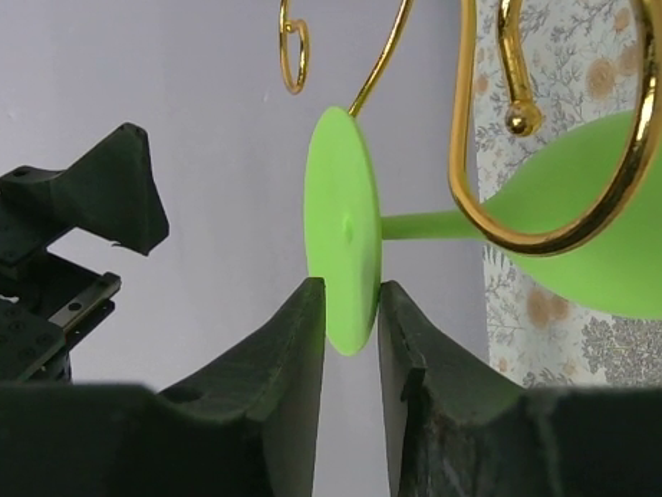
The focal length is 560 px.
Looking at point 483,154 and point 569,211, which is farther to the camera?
point 483,154

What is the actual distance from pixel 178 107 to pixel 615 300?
0.64m

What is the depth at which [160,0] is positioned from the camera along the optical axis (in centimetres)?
71.1

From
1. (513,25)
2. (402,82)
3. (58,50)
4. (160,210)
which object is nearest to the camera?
(513,25)

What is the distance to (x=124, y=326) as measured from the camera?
2.328 feet

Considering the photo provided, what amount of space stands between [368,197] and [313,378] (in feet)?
0.16

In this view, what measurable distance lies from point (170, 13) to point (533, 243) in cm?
73.3

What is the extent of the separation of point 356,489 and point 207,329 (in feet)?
1.01

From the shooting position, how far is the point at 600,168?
0.18 m

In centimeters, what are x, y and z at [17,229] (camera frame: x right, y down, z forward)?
(-16.7, -1.1, 30.4)

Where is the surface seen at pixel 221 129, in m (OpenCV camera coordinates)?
(-0.142, -0.155, 0.735)

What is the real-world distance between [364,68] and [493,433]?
78.9cm

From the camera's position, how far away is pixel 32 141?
679mm

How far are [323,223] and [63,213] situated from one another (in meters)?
0.19

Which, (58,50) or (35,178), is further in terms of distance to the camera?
(58,50)

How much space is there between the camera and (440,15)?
0.81 metres

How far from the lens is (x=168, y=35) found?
715 millimetres

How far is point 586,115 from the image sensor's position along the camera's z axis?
0.54 m

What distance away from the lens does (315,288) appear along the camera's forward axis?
0.459 feet

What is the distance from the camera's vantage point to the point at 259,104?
74.6 centimetres

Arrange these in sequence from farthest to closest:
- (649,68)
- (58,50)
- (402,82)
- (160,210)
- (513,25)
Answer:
(402,82), (58,50), (160,210), (513,25), (649,68)

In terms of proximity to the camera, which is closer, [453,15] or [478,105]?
[478,105]

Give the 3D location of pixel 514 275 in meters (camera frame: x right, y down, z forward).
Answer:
(0.229, 0.033, 0.691)
